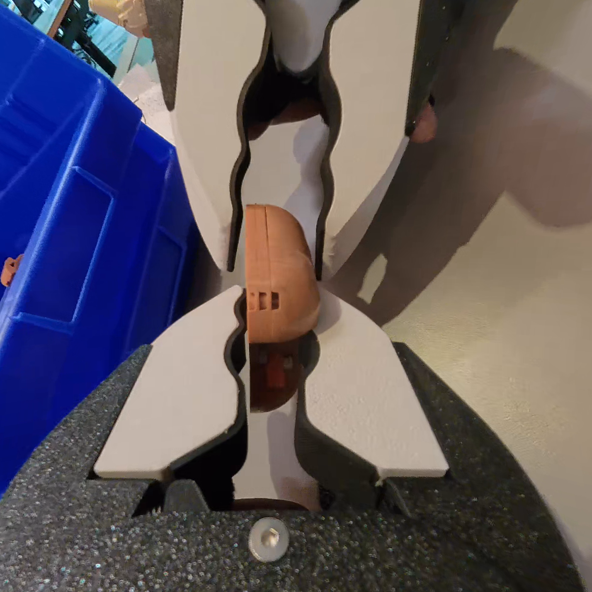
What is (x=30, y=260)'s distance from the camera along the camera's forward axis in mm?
133

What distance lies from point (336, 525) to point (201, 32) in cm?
13.5

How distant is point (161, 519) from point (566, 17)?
26.0 cm

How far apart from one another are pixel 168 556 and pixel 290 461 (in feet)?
0.38

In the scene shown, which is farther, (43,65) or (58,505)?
(43,65)

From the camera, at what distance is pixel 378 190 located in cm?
11.9

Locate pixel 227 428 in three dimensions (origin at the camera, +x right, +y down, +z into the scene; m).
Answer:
(-0.015, 0.028, 0.068)

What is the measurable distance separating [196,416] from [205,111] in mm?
96

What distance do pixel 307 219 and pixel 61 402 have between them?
15.9 cm

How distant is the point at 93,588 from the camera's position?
41mm

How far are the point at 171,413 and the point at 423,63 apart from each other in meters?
0.12

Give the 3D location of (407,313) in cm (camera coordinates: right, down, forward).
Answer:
(5.0, 0.8, 15.5)

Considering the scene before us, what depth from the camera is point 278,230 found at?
105mm

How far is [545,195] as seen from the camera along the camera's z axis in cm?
14.8

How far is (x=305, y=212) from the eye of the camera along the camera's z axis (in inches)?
8.31

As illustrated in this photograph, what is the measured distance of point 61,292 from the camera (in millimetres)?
139

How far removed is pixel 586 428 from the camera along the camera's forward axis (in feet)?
0.37

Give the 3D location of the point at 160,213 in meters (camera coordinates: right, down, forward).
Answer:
(-0.084, -0.050, 0.201)

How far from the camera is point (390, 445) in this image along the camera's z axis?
0.220 ft
